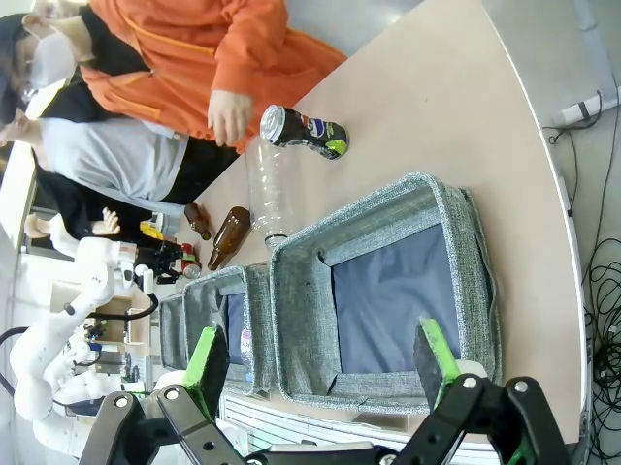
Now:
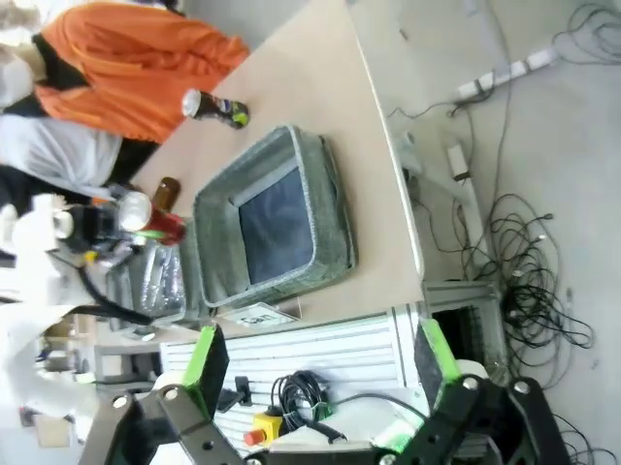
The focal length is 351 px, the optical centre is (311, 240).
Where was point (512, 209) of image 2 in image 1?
[615, 257]
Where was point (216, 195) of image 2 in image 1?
[303, 248]
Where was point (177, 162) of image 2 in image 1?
[249, 188]
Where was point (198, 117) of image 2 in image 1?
[281, 143]
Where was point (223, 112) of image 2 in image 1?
[314, 137]
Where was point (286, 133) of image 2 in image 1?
[421, 188]
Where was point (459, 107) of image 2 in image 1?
[562, 132]
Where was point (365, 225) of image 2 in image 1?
[520, 332]
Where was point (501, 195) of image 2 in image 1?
[603, 239]
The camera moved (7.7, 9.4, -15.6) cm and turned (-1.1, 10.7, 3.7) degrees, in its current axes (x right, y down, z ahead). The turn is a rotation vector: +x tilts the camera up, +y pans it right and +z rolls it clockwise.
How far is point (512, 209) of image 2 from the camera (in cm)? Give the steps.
Match in image 1: (615, 257)
Lens distortion: too large to triangulate
Depth by eye ≈ 119.6 cm
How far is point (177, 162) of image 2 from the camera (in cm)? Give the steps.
Match in image 1: (249, 188)
Lens distortion: too large to triangulate
Depth by eye ≈ 91.7 cm
